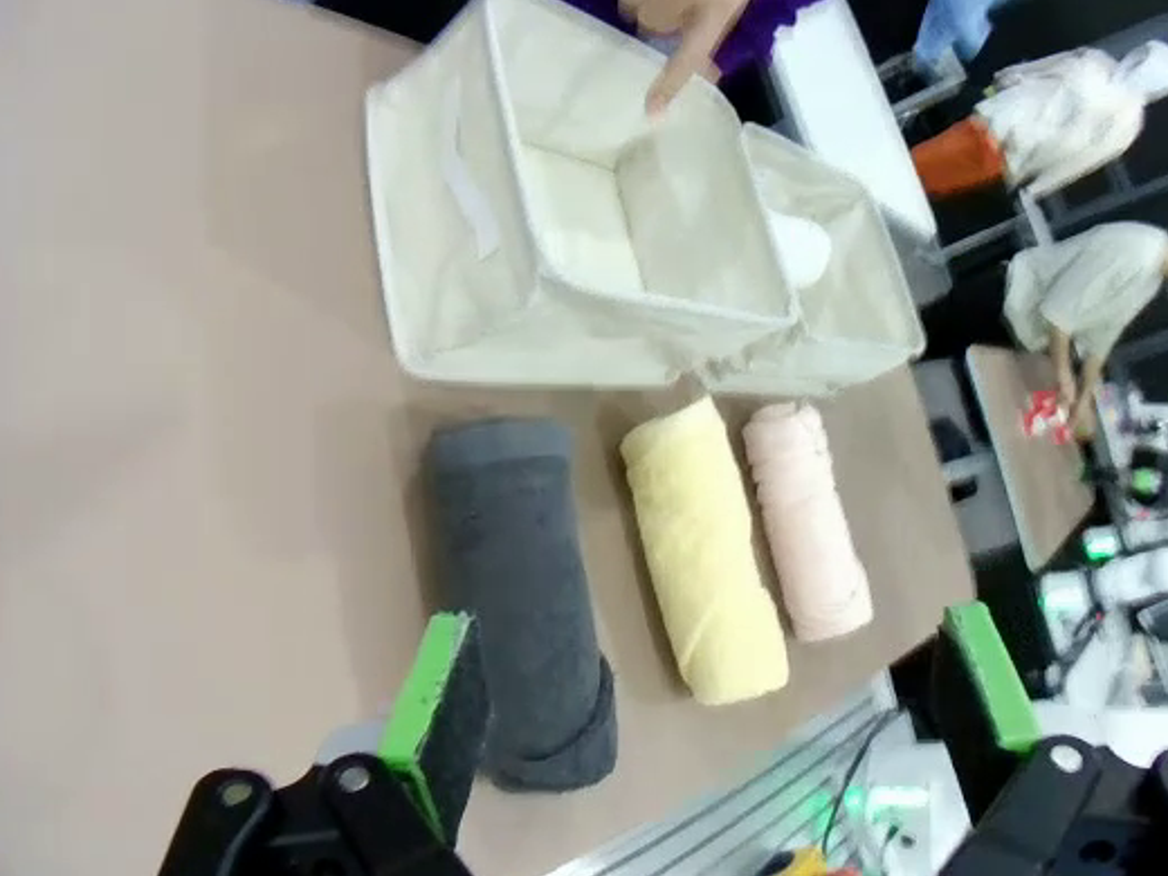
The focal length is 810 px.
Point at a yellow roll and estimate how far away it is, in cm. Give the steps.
Location: (692, 513)
Edge pixels: (666, 416), (742, 700)
Size in pixels = sqrt((742 - 666)**2 + (700 - 416)**2) = 294 px
Real size ~ 20.6 cm
Distance from the camera = focal length * real size / size in pixels = 810 * 20.6 / 294 = 56.8 cm
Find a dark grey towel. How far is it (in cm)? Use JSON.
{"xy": [499, 475], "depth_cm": 41.6}
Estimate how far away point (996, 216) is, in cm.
415.2
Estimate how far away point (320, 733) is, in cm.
35.2
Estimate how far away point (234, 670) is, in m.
0.328
